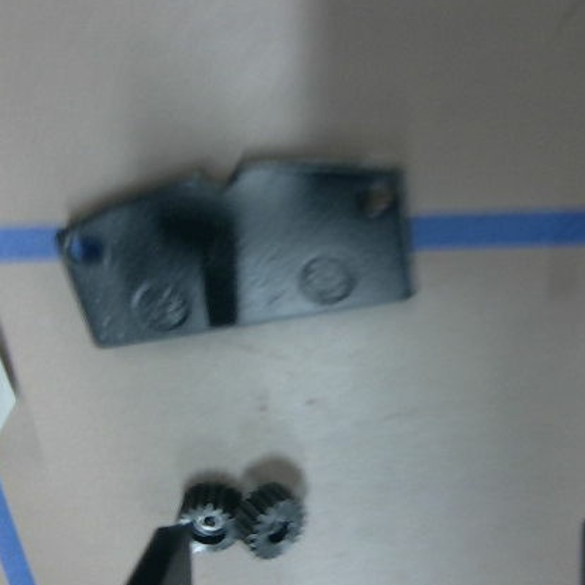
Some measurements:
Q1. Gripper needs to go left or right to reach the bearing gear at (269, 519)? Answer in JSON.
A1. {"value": "left"}

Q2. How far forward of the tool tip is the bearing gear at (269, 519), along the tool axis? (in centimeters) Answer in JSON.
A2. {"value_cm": 4.5}

